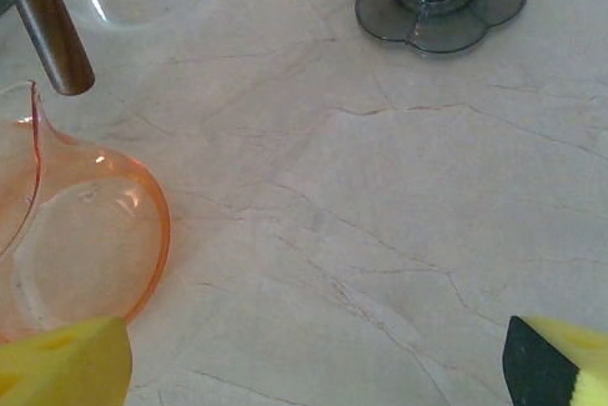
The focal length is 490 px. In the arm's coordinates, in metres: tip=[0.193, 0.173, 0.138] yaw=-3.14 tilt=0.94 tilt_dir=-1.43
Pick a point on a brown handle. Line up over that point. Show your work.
Brown handle: pixel (43, 8)
Where the gripper would land: (372, 376)
Offset right in the image ≈ -0.140 m
Offset up in the image ≈ 0.158 m
Image right, in the arm's axes = (cos(yaw), sin(yaw)) = (cos(-3.14), sin(-3.14)) = (-1.000, -0.002)
Image up, in the arm's axes = (-sin(yaw), cos(yaw)) = (0.002, -1.000)
Move = offset right * image right + offset up * image up = -0.140 * (-1.000, -0.002) + 0.158 * (0.002, -1.000) = (0.140, -0.158) m
Goal = tip + move = (0.193, 0.173) + (0.140, -0.158) = (0.333, 0.015) m
Length of the move = sqrt(0.140^2 + (-0.158)^2) = 0.211 m
Lined up to begin with (within 0.02 m)? 0.211 >= 0.02, so no
